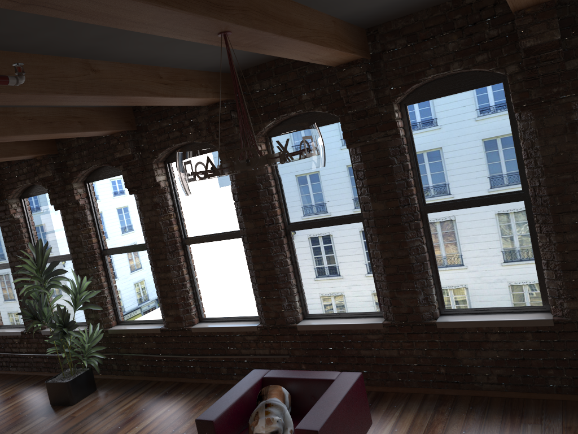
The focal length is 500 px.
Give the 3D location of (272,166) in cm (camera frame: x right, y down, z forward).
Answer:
(-8, -13, 236)

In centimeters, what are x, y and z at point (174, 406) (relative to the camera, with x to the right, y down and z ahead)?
(-128, 235, 556)

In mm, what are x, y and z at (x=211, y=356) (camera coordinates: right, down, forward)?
(-914, 1911, 5889)

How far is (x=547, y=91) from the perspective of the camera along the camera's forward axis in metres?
3.83

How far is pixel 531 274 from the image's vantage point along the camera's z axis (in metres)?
4.28

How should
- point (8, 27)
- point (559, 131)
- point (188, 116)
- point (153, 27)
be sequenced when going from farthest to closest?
point (188, 116)
point (559, 131)
point (8, 27)
point (153, 27)

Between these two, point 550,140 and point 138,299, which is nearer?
point 550,140

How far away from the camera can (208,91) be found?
475cm

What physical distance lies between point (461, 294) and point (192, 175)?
313cm

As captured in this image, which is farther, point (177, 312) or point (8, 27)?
point (177, 312)

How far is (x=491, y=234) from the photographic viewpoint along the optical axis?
4.38 m

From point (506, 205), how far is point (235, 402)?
2.79 metres

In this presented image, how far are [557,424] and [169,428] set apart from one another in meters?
3.55

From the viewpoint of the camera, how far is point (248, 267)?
5.54m

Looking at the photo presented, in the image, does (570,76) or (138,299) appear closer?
(570,76)

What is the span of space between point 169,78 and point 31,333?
535 centimetres

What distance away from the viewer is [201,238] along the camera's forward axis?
19.5 feet

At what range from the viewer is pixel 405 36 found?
14.0 feet

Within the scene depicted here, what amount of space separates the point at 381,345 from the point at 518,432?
54.7 inches

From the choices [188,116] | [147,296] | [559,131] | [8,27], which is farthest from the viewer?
[147,296]

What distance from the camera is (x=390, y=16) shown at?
4.16 metres

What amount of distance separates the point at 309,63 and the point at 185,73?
1152 millimetres

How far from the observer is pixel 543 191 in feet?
13.1
